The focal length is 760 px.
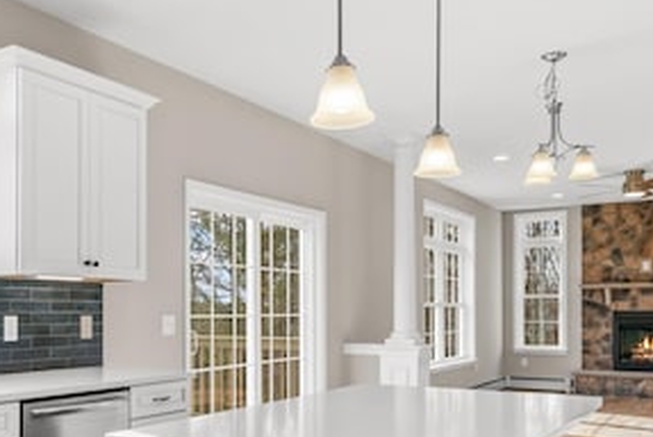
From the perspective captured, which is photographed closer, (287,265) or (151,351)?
(151,351)

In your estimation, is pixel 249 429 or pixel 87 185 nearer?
pixel 249 429

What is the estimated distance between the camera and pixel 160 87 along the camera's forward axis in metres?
4.58

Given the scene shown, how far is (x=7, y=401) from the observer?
106 inches

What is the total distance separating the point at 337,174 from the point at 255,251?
4.75 ft

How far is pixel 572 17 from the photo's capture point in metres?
4.17

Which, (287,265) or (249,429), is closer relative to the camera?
(249,429)

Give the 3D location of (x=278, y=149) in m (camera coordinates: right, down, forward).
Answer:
(-0.38, -0.51, 5.80)

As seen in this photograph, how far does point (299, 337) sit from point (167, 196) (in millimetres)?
1987

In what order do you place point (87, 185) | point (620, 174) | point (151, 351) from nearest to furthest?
point (87, 185), point (151, 351), point (620, 174)

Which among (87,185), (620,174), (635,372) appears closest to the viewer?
(87,185)

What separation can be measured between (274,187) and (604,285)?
22.0ft

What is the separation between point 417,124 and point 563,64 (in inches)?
59.9

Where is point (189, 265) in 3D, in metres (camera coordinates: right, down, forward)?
(-0.88, 0.30, 4.77)

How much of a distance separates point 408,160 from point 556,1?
289cm

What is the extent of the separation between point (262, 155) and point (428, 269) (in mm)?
3933

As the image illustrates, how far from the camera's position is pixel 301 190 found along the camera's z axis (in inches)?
238

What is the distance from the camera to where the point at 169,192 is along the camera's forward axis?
180 inches

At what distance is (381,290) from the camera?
23.8ft

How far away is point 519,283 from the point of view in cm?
1151

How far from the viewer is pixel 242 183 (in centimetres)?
532

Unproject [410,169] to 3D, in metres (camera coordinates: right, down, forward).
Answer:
(0.70, -0.40, 6.79)

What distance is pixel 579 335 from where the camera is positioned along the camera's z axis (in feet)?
36.2
